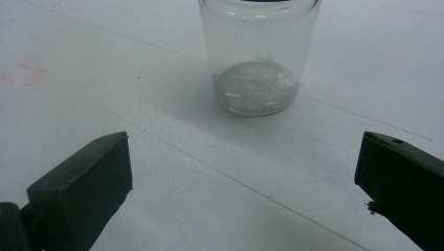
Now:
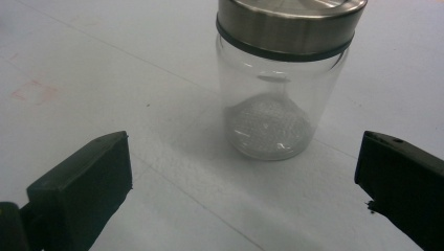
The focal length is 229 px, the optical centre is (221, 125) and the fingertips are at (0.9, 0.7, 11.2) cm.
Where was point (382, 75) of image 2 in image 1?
[361, 35]
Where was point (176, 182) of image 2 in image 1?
[170, 142]
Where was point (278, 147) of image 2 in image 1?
[266, 104]
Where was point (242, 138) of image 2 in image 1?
[232, 99]
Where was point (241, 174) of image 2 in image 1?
[232, 130]
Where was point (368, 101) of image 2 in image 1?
[349, 59]
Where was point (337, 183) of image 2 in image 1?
[323, 130]
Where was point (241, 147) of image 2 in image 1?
[231, 107]
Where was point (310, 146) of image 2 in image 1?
[296, 101]
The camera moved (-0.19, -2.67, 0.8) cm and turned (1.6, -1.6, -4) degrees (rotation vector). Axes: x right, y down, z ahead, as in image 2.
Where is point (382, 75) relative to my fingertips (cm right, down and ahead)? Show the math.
Match in image 1: (361, 35)
Lens distortion: small
Corrected for the turn = (361, 35) rotated by (-1.6, 1.6, 4) degrees = (374, 51)
Parallax in y = 51 − 75 = -24 px
Pixels from centre = 51 − 125 = -74 px
Depth = (focal length × move down − pixels from centre × move ahead) / parallax = (229 × (-2.67) − (-74) × 0.8) / (-24) = (-611.43 − (-59.2)) / (-24) = -552.23 / (-24) = 23.0 cm
Right of the camera ≈ 16.4 cm
Down from the camera ≈ -5.0 cm
Offset = (right, down, depth) − fingertips = (16.4, -5.0, 23.0) − (0.9, 0.7, 11.2) = (15.5, -5.7, 11.8) cm
Between the fingers? no
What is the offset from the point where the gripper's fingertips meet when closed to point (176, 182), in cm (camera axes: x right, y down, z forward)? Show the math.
Match in image 1: (170, 142)
Lens distortion: small
Corrected for the turn = (170, 142) rotated by (-1.6, 1.6, 4) degrees = (175, 145)
Parallax in y = 145 − 182 = -37 px
Pixels from centre = 145 − 125 = 20 px
Depth = (focal length × move down − pixels from centre × move ahead) / parallax = (229 × (-2.67) − 20 × 0.8) / (-37) = (-611.43 − 16) / (-37) = -627.43 / (-37) = 17.0 cm
Right of the camera = (x − centre x) × depth / focal length = (176 − 221) × 17.0 / 229 = -3.3 cm
Down from the camera = (y − centre y) × depth / focal length = (182 − 125) × 17.0 / 229 = 4.2 cm
Offset = (right, down, depth) − fingertips = (-3.3, 4.2, 17.0) − (0.9, 0.7, 11.2) = (-4.2, 3.5, 5.8) cm
Between the fingers? no
